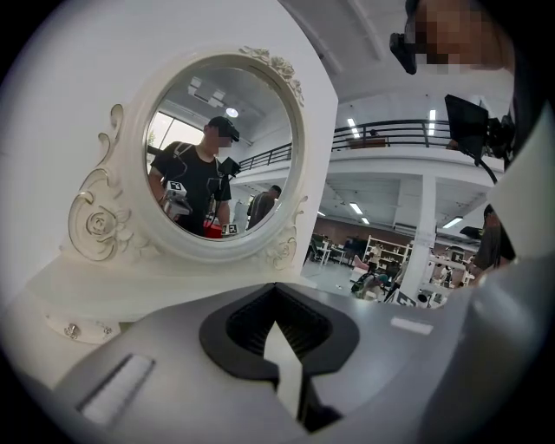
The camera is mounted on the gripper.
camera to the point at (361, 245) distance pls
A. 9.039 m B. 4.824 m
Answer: B
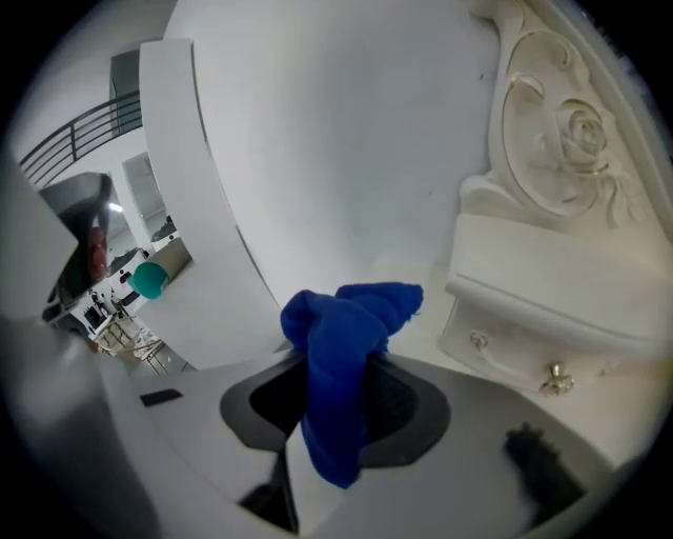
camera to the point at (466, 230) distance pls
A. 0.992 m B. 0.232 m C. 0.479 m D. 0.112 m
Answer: D
